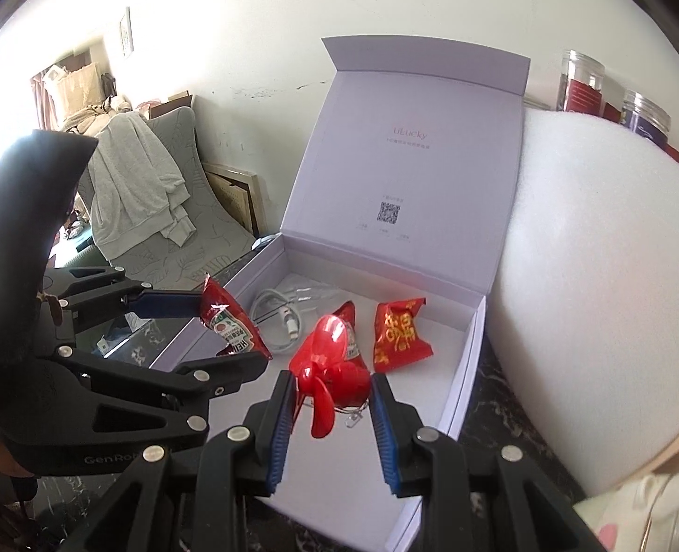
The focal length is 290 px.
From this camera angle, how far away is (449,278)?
0.244 m

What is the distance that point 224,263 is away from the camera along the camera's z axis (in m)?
0.795

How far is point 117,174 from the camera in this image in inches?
24.02

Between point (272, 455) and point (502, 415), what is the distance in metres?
0.228

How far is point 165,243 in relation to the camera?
2.508ft

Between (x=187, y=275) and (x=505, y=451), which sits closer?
(x=505, y=451)

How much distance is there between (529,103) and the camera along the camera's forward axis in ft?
0.711

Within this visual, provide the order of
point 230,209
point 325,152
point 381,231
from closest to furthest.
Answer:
point 381,231, point 325,152, point 230,209

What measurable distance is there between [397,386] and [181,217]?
82.0 cm

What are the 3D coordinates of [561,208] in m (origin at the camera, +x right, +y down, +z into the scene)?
(0.172, -0.057, 0.170)

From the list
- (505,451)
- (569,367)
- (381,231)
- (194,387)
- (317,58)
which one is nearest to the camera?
(505,451)

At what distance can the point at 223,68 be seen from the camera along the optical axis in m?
0.647

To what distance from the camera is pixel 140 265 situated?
70.7cm

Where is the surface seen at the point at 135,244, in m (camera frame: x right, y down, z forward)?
(-0.602, -0.109, 0.696)

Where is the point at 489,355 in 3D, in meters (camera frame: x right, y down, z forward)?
(0.150, 0.076, 0.251)

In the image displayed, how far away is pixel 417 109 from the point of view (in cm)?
25.8

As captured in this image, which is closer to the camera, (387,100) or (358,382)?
(358,382)

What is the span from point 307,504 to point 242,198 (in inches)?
35.66

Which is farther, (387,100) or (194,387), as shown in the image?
(387,100)

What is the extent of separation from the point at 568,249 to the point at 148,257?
0.931m

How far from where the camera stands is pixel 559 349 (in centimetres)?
17.0

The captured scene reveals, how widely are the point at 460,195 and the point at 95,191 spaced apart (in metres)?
0.882

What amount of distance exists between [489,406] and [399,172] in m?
0.234
